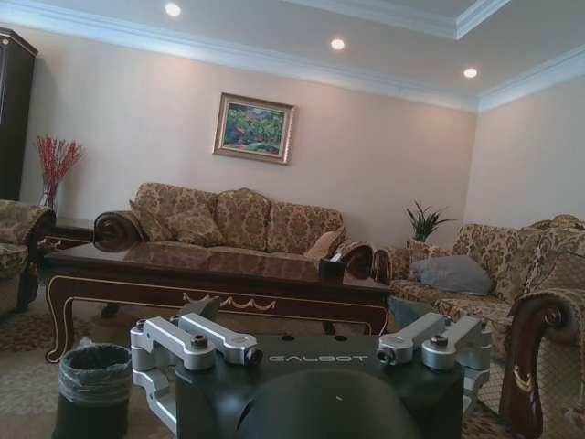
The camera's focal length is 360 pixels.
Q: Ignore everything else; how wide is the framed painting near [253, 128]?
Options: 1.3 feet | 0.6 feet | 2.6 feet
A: 2.6 feet
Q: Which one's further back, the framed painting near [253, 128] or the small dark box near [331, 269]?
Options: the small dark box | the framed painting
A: the framed painting
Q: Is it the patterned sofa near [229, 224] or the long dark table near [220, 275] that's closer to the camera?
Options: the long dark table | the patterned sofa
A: the long dark table
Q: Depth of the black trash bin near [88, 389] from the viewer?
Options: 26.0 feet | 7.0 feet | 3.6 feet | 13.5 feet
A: 3.6 feet
